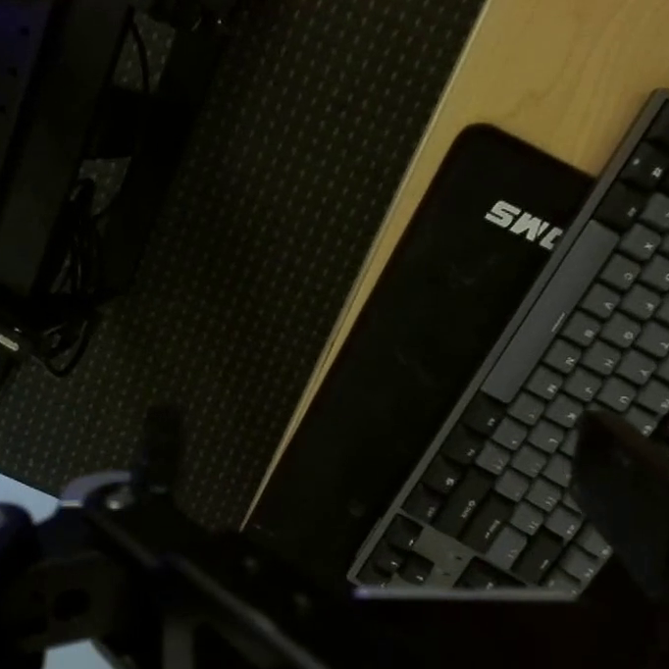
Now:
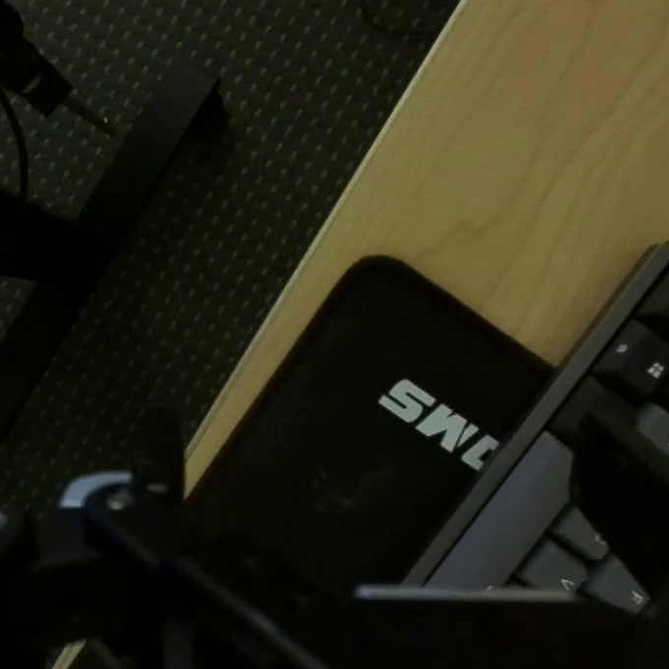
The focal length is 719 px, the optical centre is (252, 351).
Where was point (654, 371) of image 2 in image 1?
[656, 173]
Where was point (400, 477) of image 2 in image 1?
[502, 261]
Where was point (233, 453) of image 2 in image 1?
[396, 264]
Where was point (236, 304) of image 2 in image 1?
[306, 144]
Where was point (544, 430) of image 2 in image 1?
[590, 219]
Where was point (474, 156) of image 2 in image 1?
[533, 46]
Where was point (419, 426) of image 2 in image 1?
[511, 228]
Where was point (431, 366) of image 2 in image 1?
[516, 189]
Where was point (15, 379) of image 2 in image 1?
[127, 242]
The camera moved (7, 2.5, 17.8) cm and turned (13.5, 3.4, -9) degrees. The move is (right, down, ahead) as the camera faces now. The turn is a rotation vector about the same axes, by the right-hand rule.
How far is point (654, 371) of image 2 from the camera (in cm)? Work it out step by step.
Match in image 1: (656, 173)
Lens distortion: small
Without the rotation = (656, 173) rotated by (-13.5, -3.4, 9) degrees = (603, 406)
Parallax in x = 603 − 654 = -51 px
Pixels from centre = 603 − 252 = 351 px
Depth = (focal length × move right − pixels from centre × move ahead) / parallax = (719 × 7 − 351 × 17.8) / (-51) = (5033 − 6247.8) / (-51) = -1214.8 / (-51) = 23.8 cm
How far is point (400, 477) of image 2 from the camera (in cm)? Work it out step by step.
Match in image 1: (502, 261)
Lens distortion: small
Without the rotation = (502, 261) rotated by (-13.5, -3.4, 9) degrees = (454, 467)
Parallax in x = 454 − 400 = 54 px
Pixels from centre = 454 − 252 = 202 px
Depth = (focal length × move right − pixels from centre × move ahead) / parallax = (719 × 7 − 202 × 17.8) / 54 = (5033 − 3595.6) / 54 = 1437.4 / 54 = 26.6 cm
